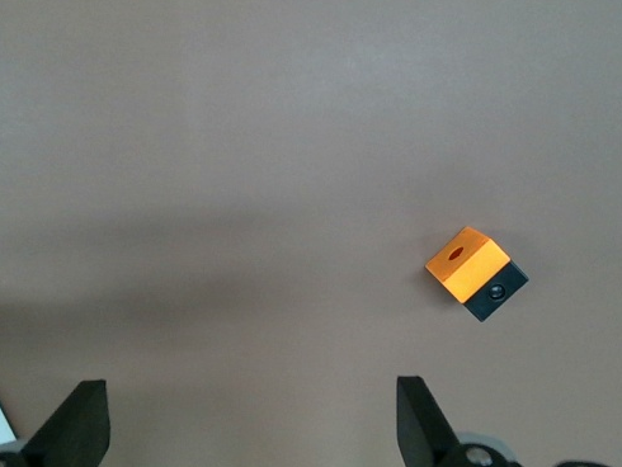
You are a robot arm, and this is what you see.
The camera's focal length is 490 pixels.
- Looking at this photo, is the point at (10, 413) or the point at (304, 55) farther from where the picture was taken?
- The point at (10, 413)
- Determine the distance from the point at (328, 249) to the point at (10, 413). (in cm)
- 47.2 cm
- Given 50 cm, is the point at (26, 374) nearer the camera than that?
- No
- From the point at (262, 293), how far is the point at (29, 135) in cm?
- 34.0 cm
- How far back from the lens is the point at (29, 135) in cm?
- 56.2 cm
